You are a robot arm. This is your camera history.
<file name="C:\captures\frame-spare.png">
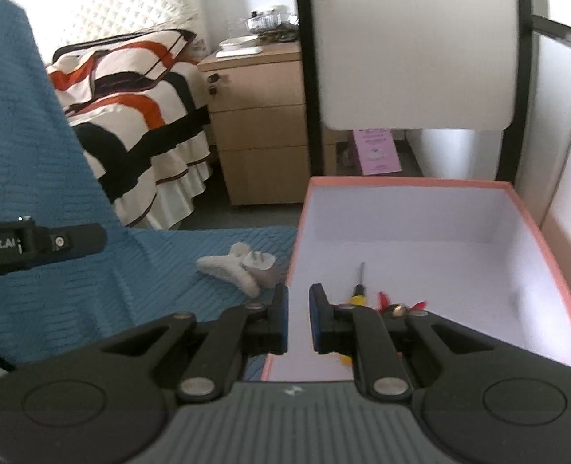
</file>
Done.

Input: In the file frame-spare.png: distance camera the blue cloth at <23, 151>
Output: Around 39.6 centimetres
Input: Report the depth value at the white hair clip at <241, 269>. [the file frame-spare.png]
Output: Around 45.4 centimetres
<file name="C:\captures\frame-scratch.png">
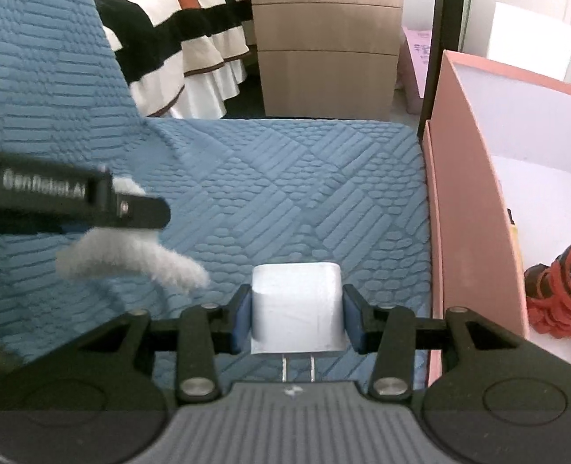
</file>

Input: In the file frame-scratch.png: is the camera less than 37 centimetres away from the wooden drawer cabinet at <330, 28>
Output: Nope
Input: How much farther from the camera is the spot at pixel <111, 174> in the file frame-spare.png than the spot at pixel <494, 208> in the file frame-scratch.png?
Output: 50.5 centimetres
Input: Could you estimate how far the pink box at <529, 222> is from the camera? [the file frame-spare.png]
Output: Around 33.2 centimetres
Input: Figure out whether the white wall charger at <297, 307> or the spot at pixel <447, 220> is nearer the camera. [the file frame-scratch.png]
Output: The white wall charger at <297, 307>
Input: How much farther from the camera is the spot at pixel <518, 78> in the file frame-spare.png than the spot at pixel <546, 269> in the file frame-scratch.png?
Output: 12.8 centimetres
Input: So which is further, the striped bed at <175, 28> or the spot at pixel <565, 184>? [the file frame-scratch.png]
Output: The striped bed at <175, 28>
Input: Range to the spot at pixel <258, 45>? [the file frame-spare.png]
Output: Around 96.3 centimetres
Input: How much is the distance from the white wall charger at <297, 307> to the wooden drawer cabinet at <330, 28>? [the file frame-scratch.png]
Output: Around 85.2 centimetres
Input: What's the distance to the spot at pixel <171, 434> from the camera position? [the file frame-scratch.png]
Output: Around 4.5 centimetres
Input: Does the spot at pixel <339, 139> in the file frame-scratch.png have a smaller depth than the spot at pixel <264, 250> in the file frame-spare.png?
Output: Yep
